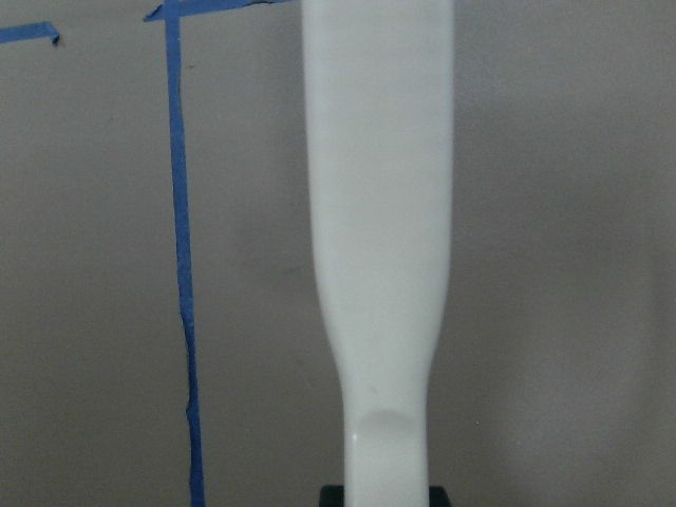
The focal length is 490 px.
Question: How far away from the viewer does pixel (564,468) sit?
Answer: 28.3 centimetres

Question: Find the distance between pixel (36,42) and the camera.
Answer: 32.9 centimetres

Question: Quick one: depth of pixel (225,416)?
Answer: 31.4 centimetres

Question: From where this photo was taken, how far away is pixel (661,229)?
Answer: 27.2 centimetres

